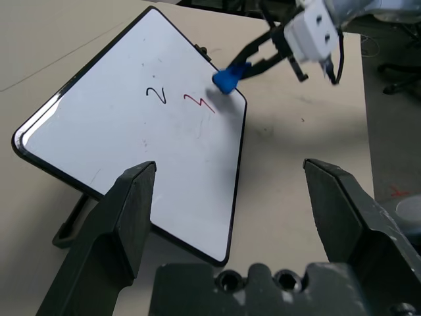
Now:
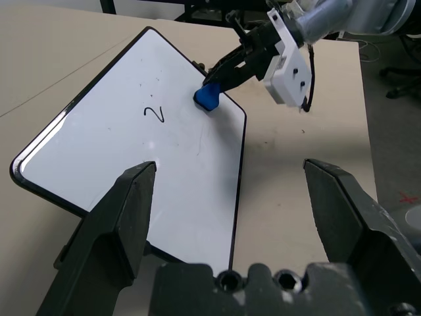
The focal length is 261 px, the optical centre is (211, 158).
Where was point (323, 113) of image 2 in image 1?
[323, 103]
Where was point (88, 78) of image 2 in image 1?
[86, 58]
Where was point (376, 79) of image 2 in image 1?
[374, 75]
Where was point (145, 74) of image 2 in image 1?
[147, 54]
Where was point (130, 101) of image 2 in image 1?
[132, 81]
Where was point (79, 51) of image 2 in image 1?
[77, 31]
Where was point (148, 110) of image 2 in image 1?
[150, 91]
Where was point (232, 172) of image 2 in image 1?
[232, 157]
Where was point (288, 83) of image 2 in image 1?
moved
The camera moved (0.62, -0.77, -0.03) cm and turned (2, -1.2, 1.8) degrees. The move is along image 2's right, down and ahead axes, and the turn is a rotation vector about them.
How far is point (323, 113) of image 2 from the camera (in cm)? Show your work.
Match in image 1: (323, 103)
Lens distortion: small
Without the rotation = (323, 103) rotated by (-2, 1.2, -1.8) degrees = (327, 108)
Parallax in y = 108 - 113 = -5 px, too small to triangulate
Depth by eye ~ 43.8 cm
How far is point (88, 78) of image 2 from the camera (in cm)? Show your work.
Match in image 1: (86, 58)
Lens distortion: small
Without the rotation = (86, 58) rotated by (-2, 1.2, -1.8) degrees = (91, 73)
Parallax in y = 73 - 78 = -5 px, too small to triangulate
Depth by eye ~ 50.9 cm
